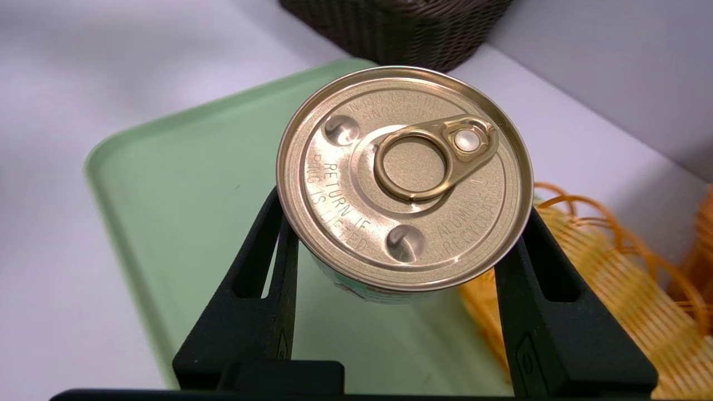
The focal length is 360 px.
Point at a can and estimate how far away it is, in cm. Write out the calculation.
Pixel: (404, 175)
Edge pixels: (283, 209), (526, 149)
Size in the image = √((526 - 283)² + (209 - 149)²) = 250 px
Physical size ≈ 6.7 cm
Depth = focal length × physical size / size in the image = 360 × 6.7 / 250 = 9.6 cm
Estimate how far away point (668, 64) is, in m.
0.308
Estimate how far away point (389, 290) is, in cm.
8.4
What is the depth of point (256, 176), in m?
0.281
